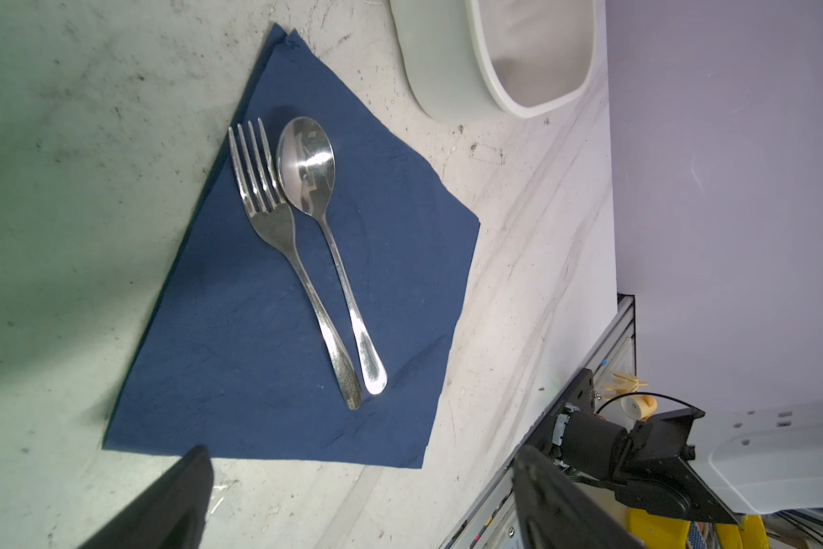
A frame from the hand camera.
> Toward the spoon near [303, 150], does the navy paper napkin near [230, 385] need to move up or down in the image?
up
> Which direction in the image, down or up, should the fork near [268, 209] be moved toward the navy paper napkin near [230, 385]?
down
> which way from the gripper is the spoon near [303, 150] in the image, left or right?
left
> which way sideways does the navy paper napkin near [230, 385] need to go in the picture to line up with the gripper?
right
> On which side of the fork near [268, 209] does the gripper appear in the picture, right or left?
right
